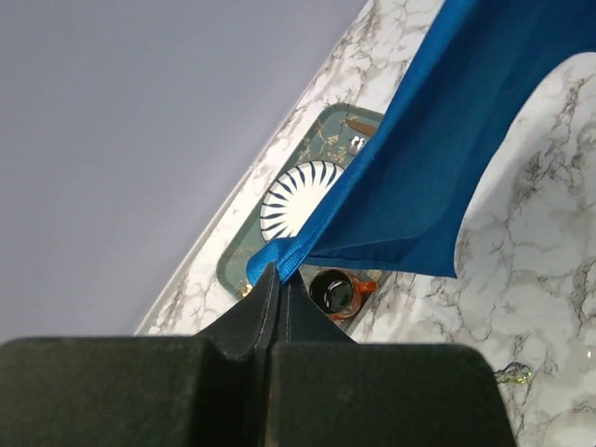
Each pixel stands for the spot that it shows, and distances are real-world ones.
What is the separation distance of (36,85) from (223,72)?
12.23 inches

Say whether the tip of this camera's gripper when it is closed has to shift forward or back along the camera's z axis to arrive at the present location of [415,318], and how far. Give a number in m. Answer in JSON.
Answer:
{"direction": "forward", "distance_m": 0.405}

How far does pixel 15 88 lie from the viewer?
0.485 m

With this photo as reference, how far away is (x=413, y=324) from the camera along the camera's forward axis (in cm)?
55.2

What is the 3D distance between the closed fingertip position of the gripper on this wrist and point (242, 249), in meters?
0.604

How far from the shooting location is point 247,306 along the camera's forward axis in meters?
0.097

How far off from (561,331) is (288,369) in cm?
56.7

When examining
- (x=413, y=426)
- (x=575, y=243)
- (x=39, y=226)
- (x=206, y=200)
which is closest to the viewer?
(x=413, y=426)

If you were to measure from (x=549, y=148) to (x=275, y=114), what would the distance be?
53.7cm

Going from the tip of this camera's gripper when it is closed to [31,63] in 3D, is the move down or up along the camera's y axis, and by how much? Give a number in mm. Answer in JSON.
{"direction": "up", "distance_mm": 240}

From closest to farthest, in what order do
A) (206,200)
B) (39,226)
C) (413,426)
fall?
(413,426) < (39,226) < (206,200)

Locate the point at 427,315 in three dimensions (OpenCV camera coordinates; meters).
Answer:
(0.192, 0.132, 0.548)

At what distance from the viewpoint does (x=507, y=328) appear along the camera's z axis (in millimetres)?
497

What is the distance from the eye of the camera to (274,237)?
70.3 centimetres

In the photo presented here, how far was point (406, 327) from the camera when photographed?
55.5 cm

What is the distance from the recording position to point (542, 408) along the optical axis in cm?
44.9

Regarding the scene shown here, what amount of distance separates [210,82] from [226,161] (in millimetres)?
168

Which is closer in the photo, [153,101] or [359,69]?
[153,101]

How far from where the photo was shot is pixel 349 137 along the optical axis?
0.730m

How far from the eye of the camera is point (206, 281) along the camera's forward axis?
0.759 meters

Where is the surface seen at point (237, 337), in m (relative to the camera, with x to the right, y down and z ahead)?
(-0.013, 0.023, 0.076)

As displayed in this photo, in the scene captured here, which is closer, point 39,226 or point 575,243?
point 575,243

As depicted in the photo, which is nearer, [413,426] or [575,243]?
[413,426]

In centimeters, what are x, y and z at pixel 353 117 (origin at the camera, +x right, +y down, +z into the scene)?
(10.8, -22.5, 74.5)

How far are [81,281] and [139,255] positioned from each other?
111 mm

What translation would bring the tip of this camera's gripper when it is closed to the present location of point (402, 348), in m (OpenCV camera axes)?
(0.016, -0.008, -0.116)

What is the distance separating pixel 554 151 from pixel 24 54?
0.768 metres
